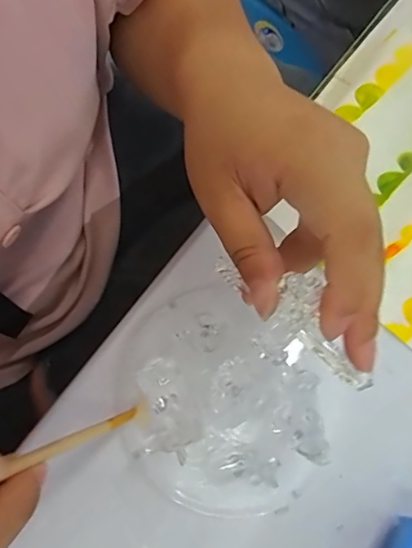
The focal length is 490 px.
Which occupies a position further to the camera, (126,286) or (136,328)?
(126,286)

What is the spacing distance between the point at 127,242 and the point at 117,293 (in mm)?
54

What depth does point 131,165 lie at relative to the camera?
472 millimetres

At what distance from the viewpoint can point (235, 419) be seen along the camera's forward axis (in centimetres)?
27.2

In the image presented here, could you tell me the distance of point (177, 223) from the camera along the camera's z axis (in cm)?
47.3

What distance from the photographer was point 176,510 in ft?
0.897

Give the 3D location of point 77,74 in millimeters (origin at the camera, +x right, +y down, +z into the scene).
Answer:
(-74, -113, 275)

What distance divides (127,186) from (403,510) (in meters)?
0.353

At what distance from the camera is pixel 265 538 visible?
26.9cm

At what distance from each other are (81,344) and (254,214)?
0.326 m

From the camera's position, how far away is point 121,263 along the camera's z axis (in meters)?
0.491

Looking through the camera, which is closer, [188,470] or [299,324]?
[299,324]

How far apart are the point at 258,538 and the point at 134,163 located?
0.340 metres

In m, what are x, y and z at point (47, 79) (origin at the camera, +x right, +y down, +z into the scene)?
(-0.082, -0.100, 0.247)

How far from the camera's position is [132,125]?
45.9 cm

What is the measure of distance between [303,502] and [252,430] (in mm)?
51

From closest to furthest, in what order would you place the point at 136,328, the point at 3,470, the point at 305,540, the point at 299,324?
1. the point at 3,470
2. the point at 299,324
3. the point at 305,540
4. the point at 136,328

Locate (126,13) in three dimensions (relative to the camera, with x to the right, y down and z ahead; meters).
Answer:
(-0.052, -0.168, 0.314)

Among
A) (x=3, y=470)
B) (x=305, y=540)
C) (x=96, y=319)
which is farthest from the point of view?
(x=96, y=319)

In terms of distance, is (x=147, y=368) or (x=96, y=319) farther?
(x=96, y=319)

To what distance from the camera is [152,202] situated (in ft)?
1.565

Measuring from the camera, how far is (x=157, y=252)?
48.3 cm

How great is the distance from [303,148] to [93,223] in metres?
0.309
